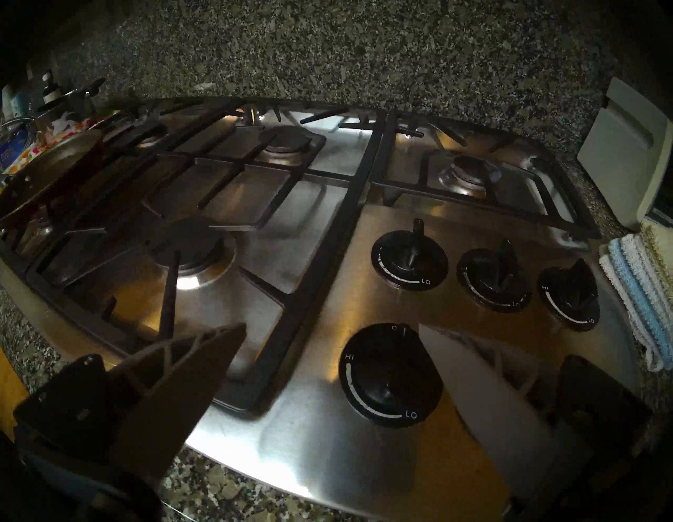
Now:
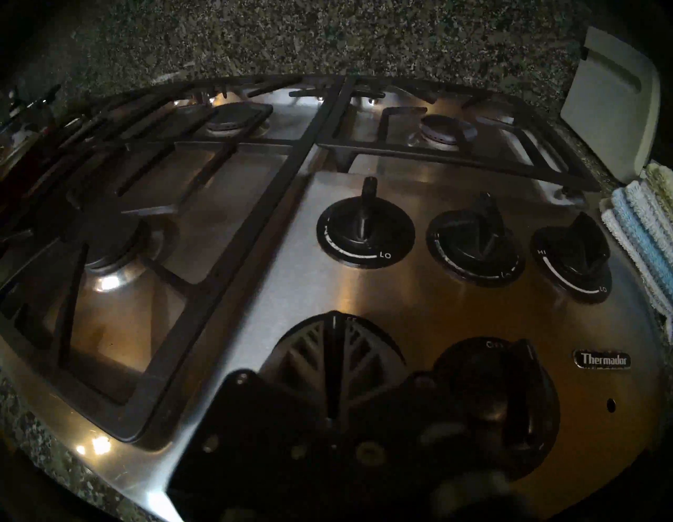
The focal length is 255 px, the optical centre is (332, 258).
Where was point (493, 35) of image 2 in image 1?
[523, 81]
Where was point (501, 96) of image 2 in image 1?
[525, 139]
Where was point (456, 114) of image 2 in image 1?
[484, 155]
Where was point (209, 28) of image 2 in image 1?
[262, 47]
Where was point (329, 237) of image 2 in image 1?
[382, 263]
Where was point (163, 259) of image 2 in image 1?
[238, 267]
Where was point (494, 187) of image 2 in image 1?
[512, 229]
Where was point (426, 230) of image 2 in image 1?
[457, 263]
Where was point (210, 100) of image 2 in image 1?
[260, 118]
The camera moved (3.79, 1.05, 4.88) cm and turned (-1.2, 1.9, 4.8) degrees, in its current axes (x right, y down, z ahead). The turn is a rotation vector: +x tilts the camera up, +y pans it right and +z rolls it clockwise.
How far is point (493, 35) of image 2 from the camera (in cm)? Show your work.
Same point in image 1: (523, 81)
Lens distortion: too large to triangulate
Depth ~ 31.5 cm
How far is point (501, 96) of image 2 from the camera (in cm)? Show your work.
Same point in image 1: (525, 139)
Lens distortion: too large to triangulate
Depth ~ 33.0 cm
